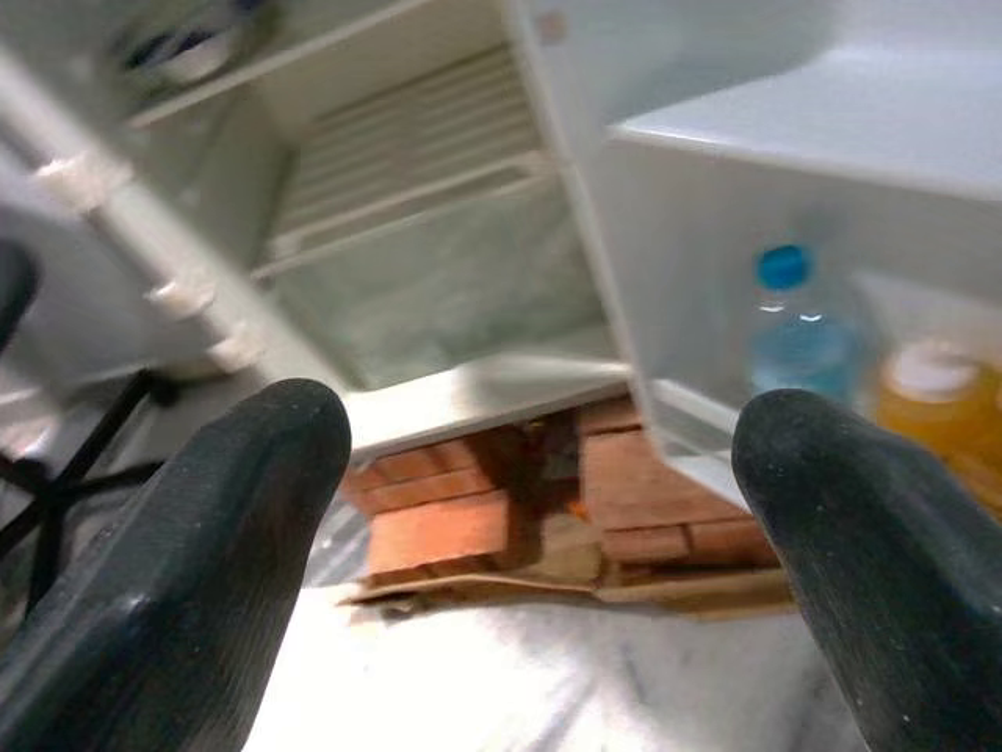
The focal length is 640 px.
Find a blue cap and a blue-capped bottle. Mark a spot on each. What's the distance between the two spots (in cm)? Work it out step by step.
Blue cap: pixel (785, 267), depth ≈ 38.2 cm
Blue-capped bottle: pixel (805, 343), depth ≈ 39.9 cm
Gap across the image ≈ 4.9 cm
Depth gap = 39.9 - 38.2 = 1.7 cm
Distance = sqrt(gap across the image^2 + depth gap^2) = sqrt(4.9^2 + 1.7^2) = 5.2 cm
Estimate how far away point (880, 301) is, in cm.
38.1
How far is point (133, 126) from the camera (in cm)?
54.4
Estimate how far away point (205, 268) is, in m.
0.598
